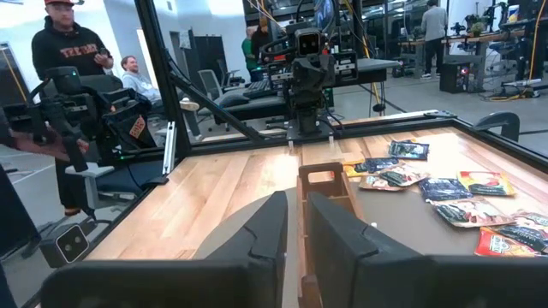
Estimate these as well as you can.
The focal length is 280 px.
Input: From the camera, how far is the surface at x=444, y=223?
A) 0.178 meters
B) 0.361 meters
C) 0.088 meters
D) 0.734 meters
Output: B
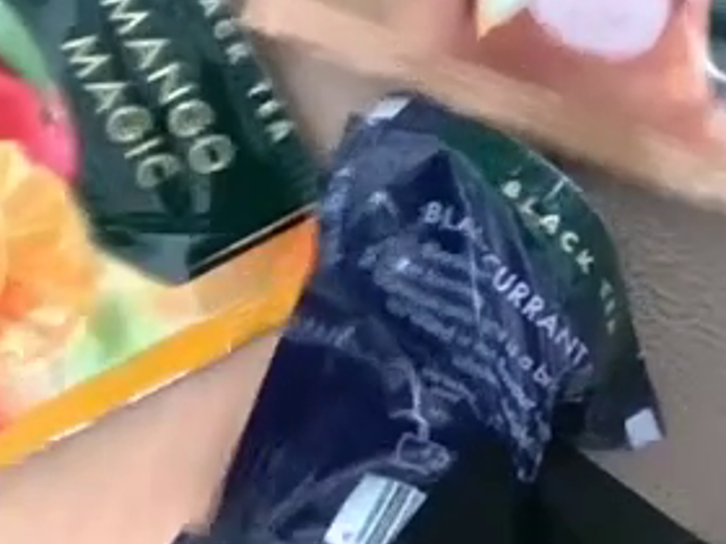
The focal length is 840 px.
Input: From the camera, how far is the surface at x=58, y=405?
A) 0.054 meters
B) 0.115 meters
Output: B
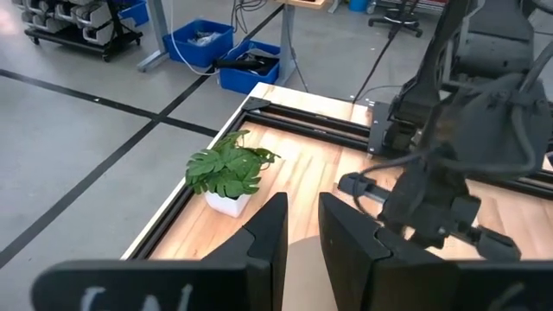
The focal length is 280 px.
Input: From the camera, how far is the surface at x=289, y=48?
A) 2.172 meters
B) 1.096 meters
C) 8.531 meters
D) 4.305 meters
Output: A
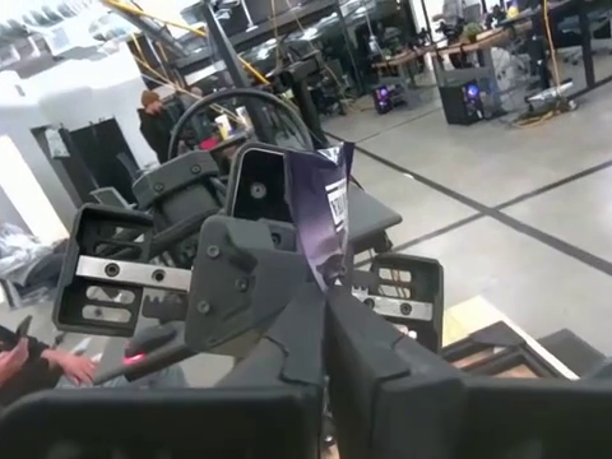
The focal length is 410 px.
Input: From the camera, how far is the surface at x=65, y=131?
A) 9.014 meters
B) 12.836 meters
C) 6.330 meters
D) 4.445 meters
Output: D
